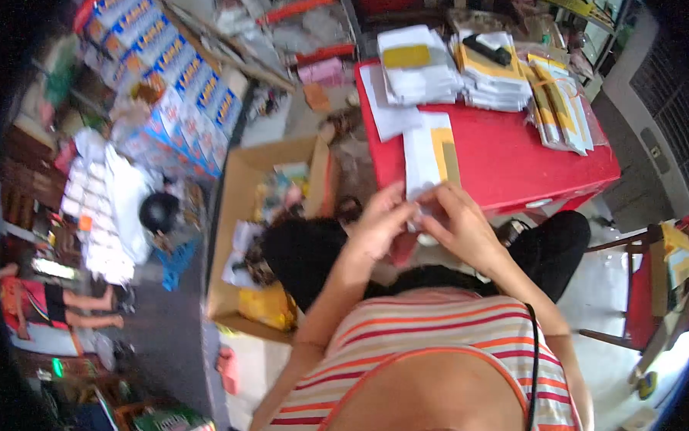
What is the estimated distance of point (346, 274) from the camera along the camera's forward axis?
0.327m

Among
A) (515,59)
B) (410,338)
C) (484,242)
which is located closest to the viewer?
(410,338)

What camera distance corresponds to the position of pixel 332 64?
1150 mm

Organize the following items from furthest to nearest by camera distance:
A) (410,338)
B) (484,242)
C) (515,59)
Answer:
(515,59) → (484,242) → (410,338)

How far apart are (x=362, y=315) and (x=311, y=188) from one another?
0.559 meters

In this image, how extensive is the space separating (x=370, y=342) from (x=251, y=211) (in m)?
0.997

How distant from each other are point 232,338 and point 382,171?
1.084 m

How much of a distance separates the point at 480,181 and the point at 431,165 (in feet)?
0.389

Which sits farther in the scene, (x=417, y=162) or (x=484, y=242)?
(x=417, y=162)

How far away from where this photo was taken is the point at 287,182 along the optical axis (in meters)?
1.021

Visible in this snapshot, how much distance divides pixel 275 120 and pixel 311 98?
0.237 m

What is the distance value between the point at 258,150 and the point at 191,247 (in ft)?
1.973

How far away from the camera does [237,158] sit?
1.188m

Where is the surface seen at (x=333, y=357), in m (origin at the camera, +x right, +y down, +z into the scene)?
(-0.013, 0.149, 0.217)

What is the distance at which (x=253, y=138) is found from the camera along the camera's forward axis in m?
1.204

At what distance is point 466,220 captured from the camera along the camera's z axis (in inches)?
10.07

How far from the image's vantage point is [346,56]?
45.29 inches

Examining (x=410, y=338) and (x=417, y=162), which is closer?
(x=410, y=338)

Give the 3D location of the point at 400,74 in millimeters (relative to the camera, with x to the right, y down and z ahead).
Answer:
(105, -271, 388)

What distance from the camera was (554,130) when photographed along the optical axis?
30.4cm

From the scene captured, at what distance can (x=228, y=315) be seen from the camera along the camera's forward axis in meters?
0.899

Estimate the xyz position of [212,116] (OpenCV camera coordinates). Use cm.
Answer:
(-64.9, -48.2, 95.1)
